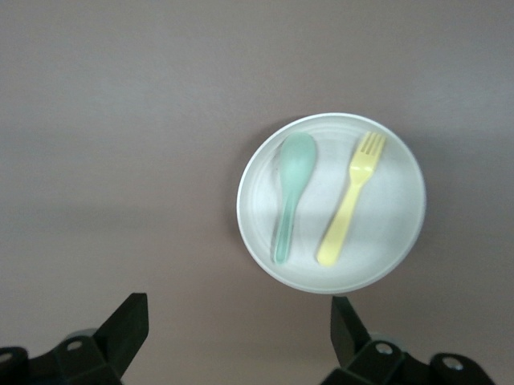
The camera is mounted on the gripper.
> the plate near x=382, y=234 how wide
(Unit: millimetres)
~203 mm
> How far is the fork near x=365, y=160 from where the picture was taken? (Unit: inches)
~13.2 in
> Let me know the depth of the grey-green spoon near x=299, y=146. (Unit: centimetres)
~32.7 cm
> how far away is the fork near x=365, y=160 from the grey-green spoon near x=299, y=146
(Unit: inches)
~2.9 in
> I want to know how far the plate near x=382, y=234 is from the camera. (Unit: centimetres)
~36.0 cm
